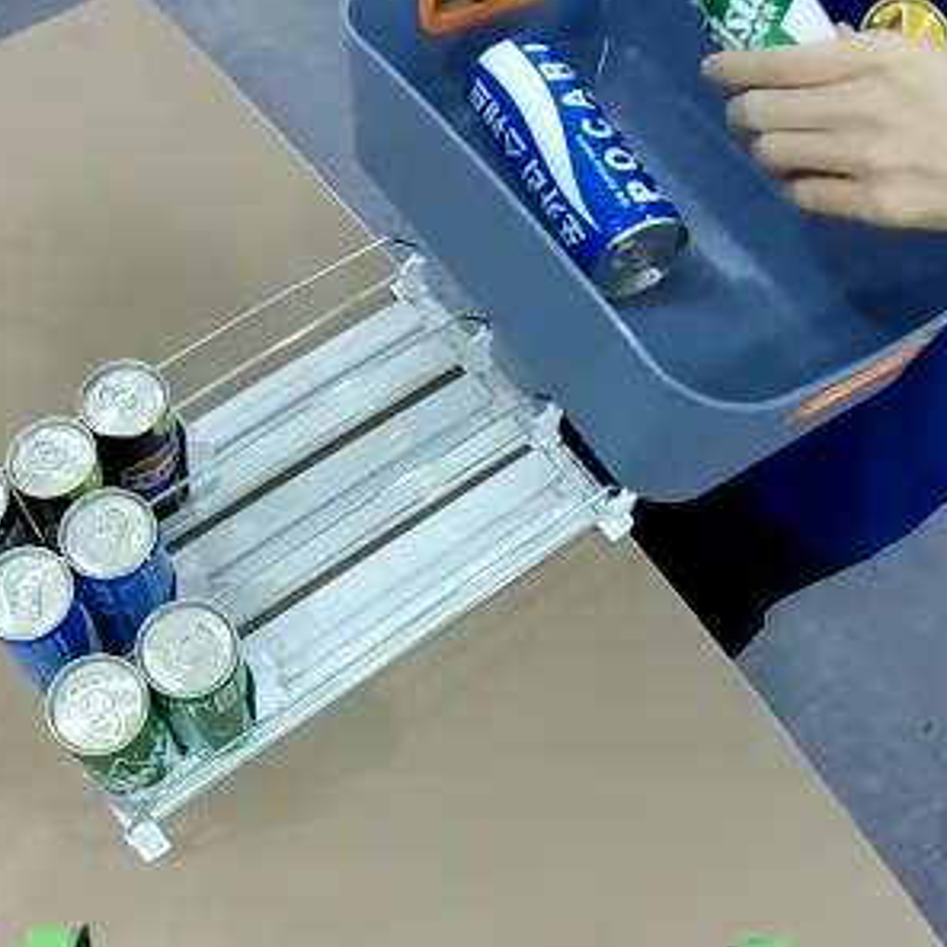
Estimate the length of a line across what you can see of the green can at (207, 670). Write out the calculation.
Actual span: about 4.6 cm
Endpoints: (158, 695), (241, 653)
Span in pixels = sqrt((241 - 158)^2 + (695 - 653)^2) = 93 px
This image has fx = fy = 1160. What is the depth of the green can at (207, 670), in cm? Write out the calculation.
Distance from the camera = focal length * actual span / span in pixels = 1160 * 4.6 / 93 = 57.4 cm
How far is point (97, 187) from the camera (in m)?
0.84
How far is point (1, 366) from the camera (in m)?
0.78
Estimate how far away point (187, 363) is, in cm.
78.4
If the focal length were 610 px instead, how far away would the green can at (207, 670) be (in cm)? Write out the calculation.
Distance from the camera = focal length * actual span / span in pixels = 610 * 4.6 / 93 = 30.2 cm
